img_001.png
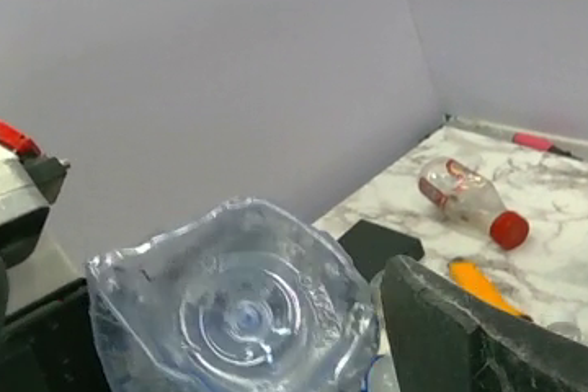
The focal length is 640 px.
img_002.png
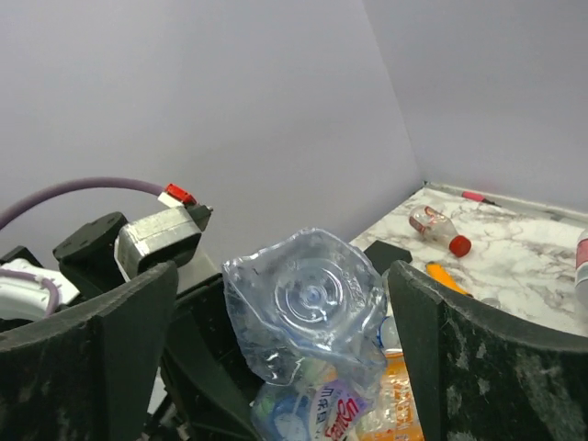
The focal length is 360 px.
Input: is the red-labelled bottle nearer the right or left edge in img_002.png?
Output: Right.
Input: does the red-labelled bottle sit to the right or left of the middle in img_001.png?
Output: Right.
